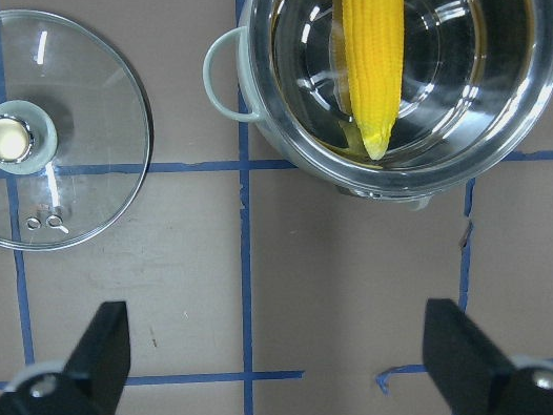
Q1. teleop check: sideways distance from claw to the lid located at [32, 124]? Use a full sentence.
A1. The left-right offset of the lid located at [32, 124] with respect to the end effector is 20.5 cm left.

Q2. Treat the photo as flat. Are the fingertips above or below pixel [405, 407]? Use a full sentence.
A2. The fingertips appear above pixel [405, 407] in the photo.

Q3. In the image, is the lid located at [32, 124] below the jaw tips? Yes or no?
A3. No.

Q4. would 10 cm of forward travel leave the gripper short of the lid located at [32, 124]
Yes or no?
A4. yes

